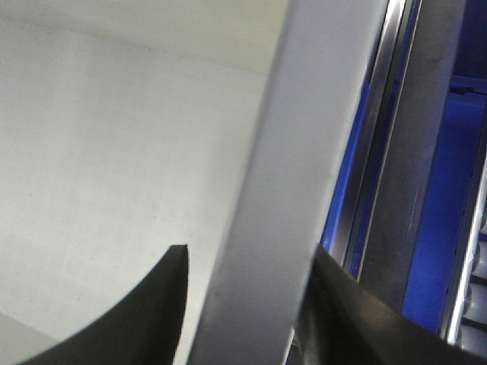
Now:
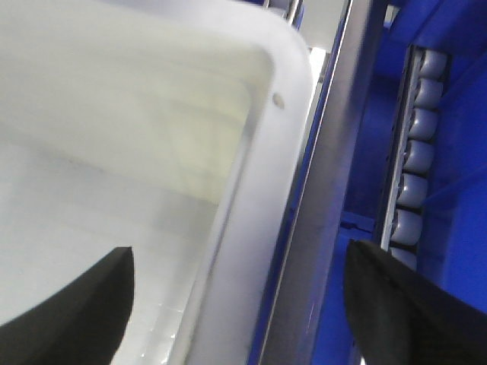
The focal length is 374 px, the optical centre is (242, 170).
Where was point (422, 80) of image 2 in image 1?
out of view
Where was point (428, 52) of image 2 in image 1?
out of view
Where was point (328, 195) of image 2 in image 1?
[443, 30]
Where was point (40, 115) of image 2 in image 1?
out of view
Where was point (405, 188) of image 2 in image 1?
out of view
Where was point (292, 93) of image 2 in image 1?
out of view
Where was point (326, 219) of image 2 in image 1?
[440, 55]
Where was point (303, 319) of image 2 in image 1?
[418, 150]
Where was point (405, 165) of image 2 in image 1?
out of view
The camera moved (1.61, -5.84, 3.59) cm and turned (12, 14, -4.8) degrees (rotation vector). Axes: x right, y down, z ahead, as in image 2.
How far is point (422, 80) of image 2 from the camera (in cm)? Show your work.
In image 1: out of view, so can't triangulate
Depth by eye ≈ 41.2 cm
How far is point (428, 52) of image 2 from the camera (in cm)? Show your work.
In image 1: out of view, so can't triangulate
Depth by eye ≈ 42.8 cm
